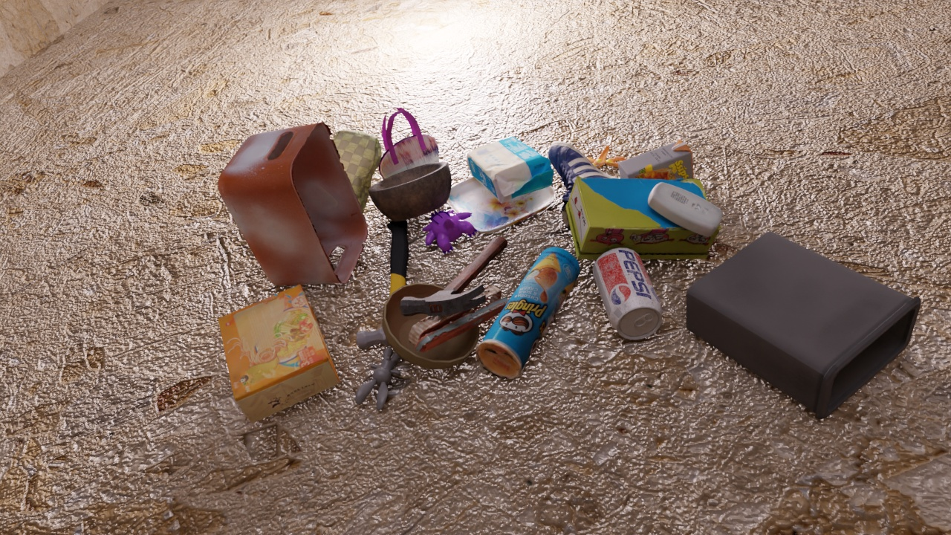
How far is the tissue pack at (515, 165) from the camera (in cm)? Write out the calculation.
Edges: (478, 180), (545, 157)
Physical span across the line of sight: about 13.8 cm
Span in the image = sqrt((545 - 478)^2 + (180 - 157)^2) = 71 px
Focal length: about 680 px
Distance = focal length * physical span / span in the image = 680 * 13.8 / 71 = 132.2 cm
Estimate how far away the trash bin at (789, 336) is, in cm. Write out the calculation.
Edges: (723, 262), (882, 368)
Physical span across the line of sight: about 26.0 cm
Span in the image = sqrt((882 - 723)^2 + (368 - 262)^2) = 191 px
Distance = focal length * physical span / span in the image = 680 * 26.0 / 191 = 92.6 cm
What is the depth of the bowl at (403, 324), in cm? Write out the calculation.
Edges: (382, 328), (479, 328)
Physical span across the line of sight: about 14.8 cm
Span in the image = 479 - 382 = 97 px
Distance = focal length * physical span / span in the image = 680 * 14.8 / 97 = 103.8 cm
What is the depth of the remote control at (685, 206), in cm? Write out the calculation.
Edges: (649, 193), (720, 224)
Physical span across the line of sight: about 11.9 cm
Span in the image = sqrt((720 - 649)^2 + (224 - 193)^2) = 77 px
Distance = focal length * physical span / span in the image = 680 * 11.9 / 77 = 105.1 cm
